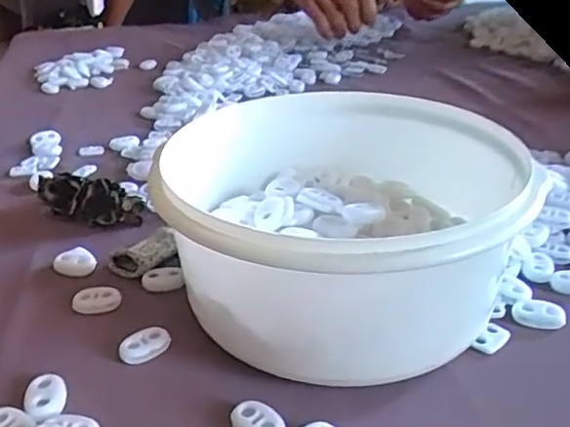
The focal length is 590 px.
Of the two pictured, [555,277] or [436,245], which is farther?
[555,277]

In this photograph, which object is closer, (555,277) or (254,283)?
(254,283)

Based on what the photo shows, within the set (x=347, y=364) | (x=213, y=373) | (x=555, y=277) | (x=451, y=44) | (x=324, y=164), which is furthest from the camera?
(x=451, y=44)

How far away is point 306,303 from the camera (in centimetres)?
20.2

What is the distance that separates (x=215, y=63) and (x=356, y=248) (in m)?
0.457

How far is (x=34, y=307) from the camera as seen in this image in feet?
0.958

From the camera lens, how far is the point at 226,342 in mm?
248

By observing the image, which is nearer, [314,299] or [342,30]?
[314,299]

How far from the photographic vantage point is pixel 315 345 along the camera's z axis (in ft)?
0.706

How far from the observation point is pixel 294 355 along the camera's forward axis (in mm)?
222

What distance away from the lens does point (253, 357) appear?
0.788ft

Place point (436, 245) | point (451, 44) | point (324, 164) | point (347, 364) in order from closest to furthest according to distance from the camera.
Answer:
point (436, 245)
point (347, 364)
point (324, 164)
point (451, 44)

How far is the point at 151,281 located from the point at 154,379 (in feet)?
0.220

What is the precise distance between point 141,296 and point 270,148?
0.333 feet

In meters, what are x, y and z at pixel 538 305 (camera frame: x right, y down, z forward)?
(0.115, 0.042, 0.269)

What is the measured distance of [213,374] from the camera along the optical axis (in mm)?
248

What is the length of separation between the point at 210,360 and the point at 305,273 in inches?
3.33

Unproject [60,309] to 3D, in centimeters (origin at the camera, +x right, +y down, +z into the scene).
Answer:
(-11.0, 4.7, 29.1)

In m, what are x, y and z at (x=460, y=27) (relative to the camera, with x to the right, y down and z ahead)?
(0.218, -0.231, 0.738)

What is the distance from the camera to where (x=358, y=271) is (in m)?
0.191

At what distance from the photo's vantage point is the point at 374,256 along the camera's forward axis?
19.3 centimetres

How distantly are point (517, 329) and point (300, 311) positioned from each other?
118 mm

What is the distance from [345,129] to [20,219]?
0.694ft
